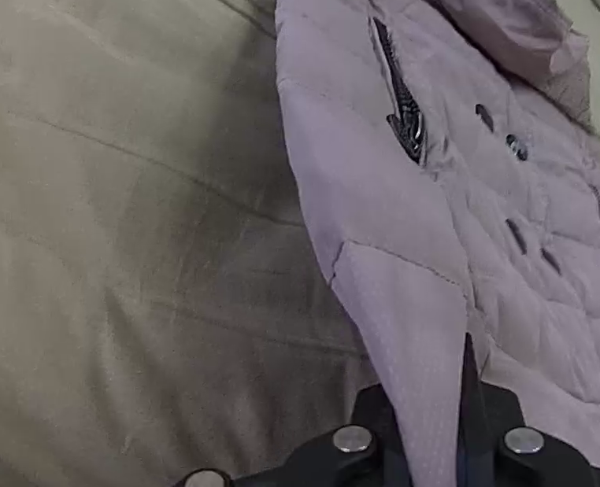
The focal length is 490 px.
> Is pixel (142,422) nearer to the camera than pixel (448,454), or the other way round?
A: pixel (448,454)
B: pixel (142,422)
A
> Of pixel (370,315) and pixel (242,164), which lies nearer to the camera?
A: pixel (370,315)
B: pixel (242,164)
A
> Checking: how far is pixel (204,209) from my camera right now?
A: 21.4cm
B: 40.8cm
A
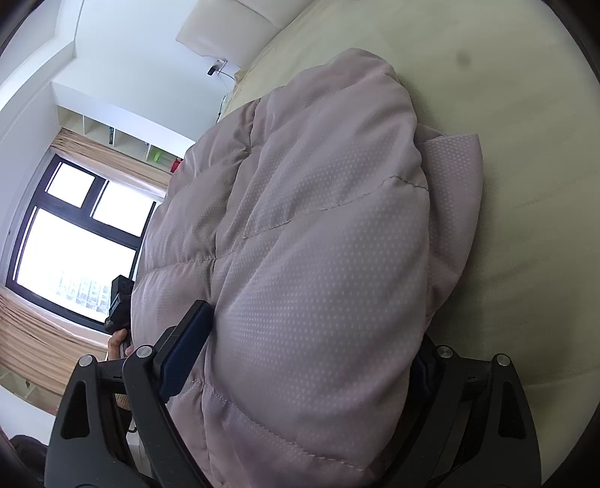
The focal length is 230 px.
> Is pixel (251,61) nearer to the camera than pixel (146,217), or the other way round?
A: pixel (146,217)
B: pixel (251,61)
B
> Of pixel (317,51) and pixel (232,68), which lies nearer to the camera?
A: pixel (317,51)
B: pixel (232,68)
A
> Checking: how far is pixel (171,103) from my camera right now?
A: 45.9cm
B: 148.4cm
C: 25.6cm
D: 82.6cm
B
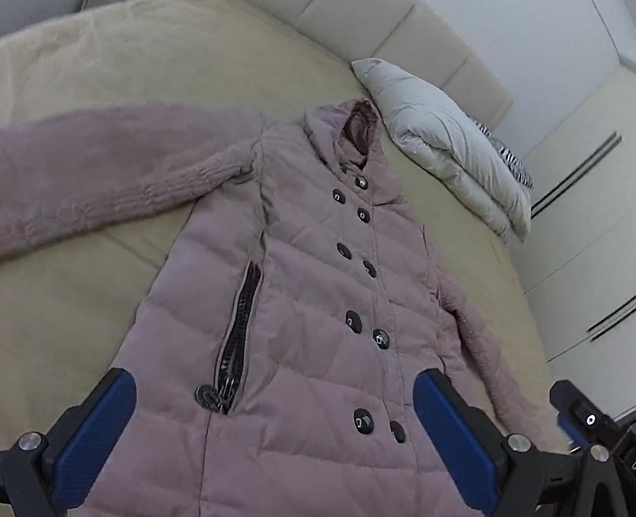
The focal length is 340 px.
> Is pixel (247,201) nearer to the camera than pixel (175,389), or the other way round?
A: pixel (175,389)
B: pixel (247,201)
A
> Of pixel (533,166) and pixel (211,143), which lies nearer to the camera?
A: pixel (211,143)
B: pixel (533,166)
A
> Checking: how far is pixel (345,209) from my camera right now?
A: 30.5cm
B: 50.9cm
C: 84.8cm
B
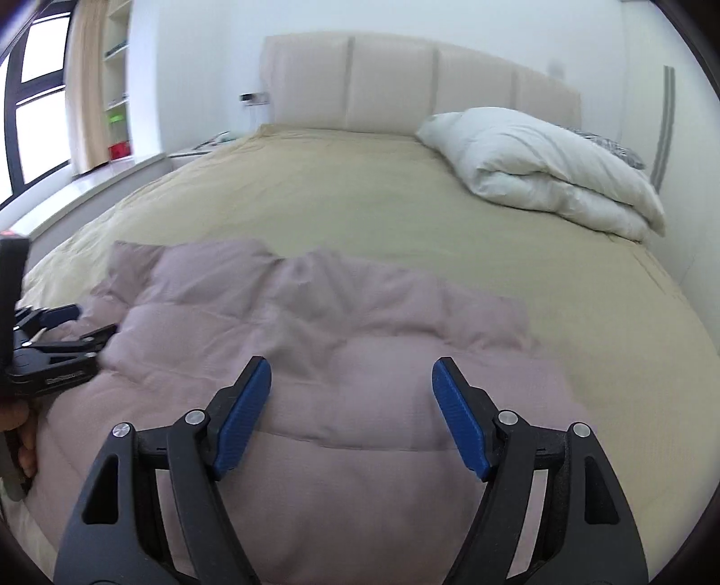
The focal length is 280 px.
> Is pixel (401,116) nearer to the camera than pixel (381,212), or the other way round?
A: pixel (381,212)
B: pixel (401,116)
A
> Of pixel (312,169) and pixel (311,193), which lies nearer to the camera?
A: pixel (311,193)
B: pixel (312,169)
A
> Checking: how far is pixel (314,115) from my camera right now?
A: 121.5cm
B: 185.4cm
A
